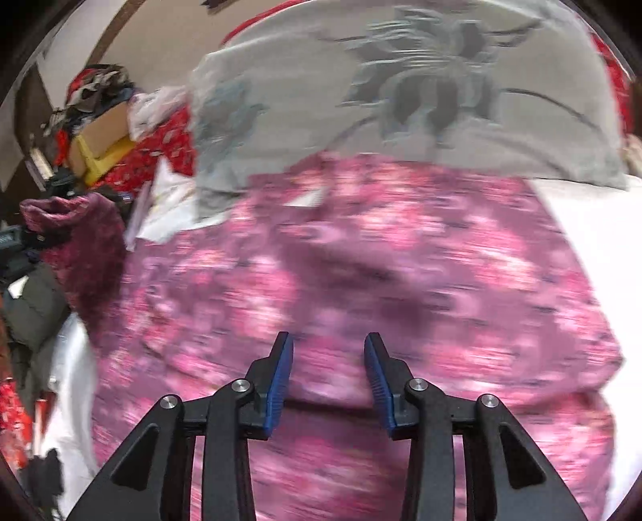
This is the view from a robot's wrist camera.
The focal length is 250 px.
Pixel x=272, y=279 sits 0.165m from the camera.
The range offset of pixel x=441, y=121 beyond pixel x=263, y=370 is 0.088m.
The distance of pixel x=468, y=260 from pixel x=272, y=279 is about 0.129m.
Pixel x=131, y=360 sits 0.167m from the camera.
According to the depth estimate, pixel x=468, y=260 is 0.134m from the camera.
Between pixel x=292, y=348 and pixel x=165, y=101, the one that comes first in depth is pixel x=292, y=348.
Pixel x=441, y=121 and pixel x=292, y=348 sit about 0.223m from each other.
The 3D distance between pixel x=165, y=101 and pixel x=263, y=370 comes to 0.614m.
